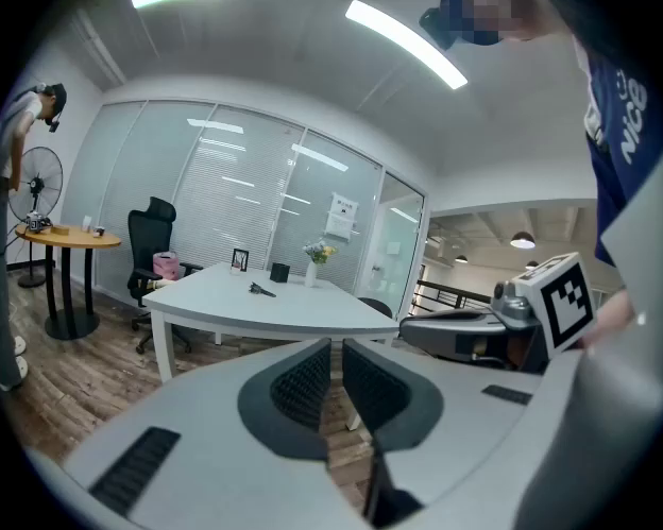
Prompt: What's the depth to the clip at (259, 290)? Answer in a sentence.
Response: From where the picture was taken, the clip at (259, 290) is about 2.3 feet away.

Prompt: In terms of distance from the camera, does the point at (306, 187) exceed the point at (296, 291)?
Response: yep

Prompt: Calculate the distance from the clip at (259, 290) to the point at (225, 276). Answer in a sentence.
Response: The estimated distance from the point at (225, 276) to the clip at (259, 290) is 1.0 feet.

Prompt: Now find how far the point at (205, 216) is from the point at (207, 151). Answer in a sentence.
Response: The distance separating the point at (207, 151) and the point at (205, 216) is roughly 2.3 feet.

Prompt: Which is farther away in this picture, the point at (459, 246) or the point at (205, 216)? Answer in a sentence.
Response: Looking at the point at (459, 246) and the point at (205, 216), the one further back is the point at (459, 246).

Prompt: Which has the lower depth value, the point at (225, 276) or the point at (207, 151)? Answer in a sentence.
Response: Of the two, the point at (225, 276) and the point at (207, 151), the one nearest the camera is the point at (225, 276).

Prompt: Calculate the distance from the point at (230, 172) to the point at (306, 187). Answer in a sentence.
Response: The estimated distance from the point at (306, 187) to the point at (230, 172) is 2.6 feet.

